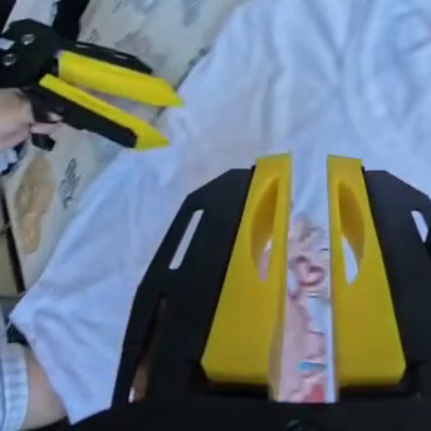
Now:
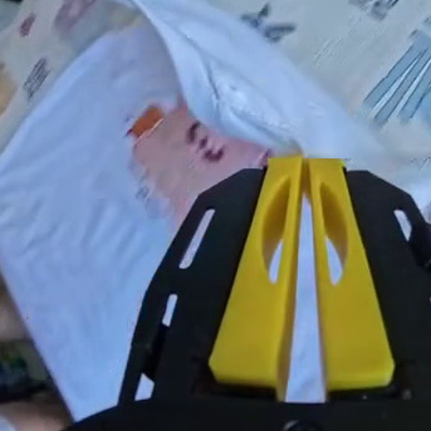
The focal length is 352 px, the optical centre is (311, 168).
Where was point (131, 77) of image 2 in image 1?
[151, 217]
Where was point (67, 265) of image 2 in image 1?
hidden
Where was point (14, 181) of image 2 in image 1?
[57, 303]
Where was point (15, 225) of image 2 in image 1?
[62, 352]
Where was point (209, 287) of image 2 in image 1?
on the gripper
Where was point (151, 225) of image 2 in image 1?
hidden
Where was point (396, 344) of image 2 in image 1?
on the gripper
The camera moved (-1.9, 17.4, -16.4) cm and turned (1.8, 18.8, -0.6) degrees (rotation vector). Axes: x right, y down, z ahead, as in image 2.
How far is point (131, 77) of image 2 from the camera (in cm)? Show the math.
Same point in image 1: (151, 217)
Lens distortion: too large to triangulate
Depth by eye ≈ 42.0 cm
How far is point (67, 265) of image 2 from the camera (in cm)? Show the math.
Same point in image 1: hidden, so can't triangulate
Depth by eye ≈ 36.9 cm
